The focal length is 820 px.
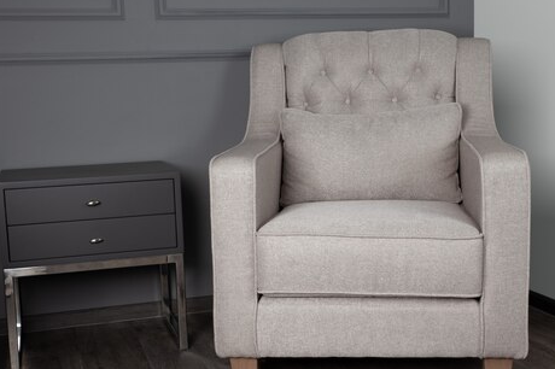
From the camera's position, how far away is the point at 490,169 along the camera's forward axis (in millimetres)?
1879

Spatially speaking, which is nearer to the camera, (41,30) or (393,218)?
(393,218)

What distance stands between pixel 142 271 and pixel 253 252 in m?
0.89

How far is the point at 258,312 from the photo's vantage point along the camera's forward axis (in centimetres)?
198

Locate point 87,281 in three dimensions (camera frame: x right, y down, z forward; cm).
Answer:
(-62, 32, 271)

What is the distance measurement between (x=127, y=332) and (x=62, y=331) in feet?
0.72

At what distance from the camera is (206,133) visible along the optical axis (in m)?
2.78

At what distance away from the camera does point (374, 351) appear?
1971mm

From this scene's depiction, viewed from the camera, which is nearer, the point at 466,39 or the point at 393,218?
the point at 393,218

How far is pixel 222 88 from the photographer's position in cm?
278

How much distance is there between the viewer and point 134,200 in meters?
2.38

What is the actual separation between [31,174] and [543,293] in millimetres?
1654

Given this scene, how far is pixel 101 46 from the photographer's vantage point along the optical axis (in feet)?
8.69

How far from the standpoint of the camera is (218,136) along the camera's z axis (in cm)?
279

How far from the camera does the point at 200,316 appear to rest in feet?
9.08

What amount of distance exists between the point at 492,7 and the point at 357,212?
4.06ft

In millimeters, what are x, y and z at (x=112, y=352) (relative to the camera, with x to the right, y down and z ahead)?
(-482, 493, 2419)

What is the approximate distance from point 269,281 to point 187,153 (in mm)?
918

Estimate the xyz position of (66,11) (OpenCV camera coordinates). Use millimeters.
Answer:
(-655, -539, 2598)

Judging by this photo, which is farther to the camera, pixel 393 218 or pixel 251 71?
pixel 251 71

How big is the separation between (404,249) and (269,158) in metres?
0.46
